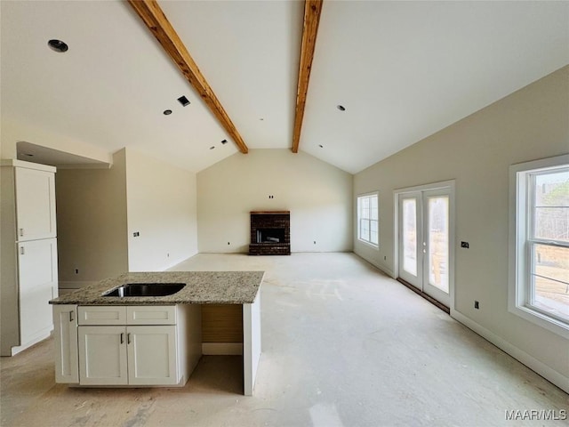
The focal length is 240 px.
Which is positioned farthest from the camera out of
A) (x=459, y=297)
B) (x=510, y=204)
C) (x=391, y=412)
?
(x=459, y=297)

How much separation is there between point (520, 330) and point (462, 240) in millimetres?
1105

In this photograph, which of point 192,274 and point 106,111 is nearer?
point 192,274

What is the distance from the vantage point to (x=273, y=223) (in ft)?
27.2

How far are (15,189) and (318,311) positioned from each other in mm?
3922

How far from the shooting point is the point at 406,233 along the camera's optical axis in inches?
192

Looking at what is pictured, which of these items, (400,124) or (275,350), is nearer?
(275,350)

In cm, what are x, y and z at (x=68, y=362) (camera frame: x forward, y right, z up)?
(195, -174, -120)

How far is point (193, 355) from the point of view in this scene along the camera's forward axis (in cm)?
227

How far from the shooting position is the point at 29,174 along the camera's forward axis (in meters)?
2.76

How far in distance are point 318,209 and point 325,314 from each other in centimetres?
526

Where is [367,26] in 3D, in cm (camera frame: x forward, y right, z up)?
(236, 81, 182)

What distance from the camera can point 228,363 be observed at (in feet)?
7.88

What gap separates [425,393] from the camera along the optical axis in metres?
1.96

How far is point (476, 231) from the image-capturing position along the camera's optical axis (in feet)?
9.49

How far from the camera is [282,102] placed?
481 cm

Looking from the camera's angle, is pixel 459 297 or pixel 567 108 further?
pixel 459 297

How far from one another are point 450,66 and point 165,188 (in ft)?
20.1

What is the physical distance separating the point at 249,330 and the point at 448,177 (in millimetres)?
3283

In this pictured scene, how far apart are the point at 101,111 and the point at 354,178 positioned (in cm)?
693

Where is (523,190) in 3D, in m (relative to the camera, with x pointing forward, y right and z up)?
(2.37, 2.33, 0.22)

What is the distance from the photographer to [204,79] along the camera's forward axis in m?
3.79

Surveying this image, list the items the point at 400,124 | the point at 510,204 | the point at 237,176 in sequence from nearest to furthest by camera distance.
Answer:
the point at 510,204
the point at 400,124
the point at 237,176
